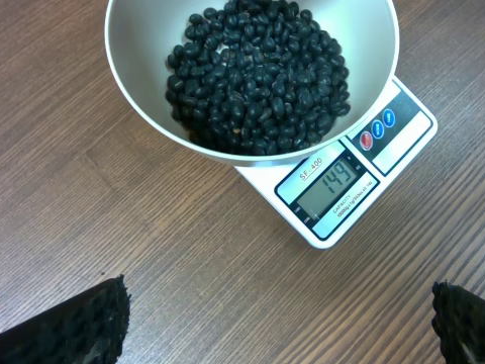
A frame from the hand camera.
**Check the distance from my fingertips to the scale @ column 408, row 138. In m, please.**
0.215 m.

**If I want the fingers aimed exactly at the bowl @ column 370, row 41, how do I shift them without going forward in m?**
Right by 0.056 m, up by 0.061 m.

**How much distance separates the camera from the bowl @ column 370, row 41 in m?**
0.222 m.

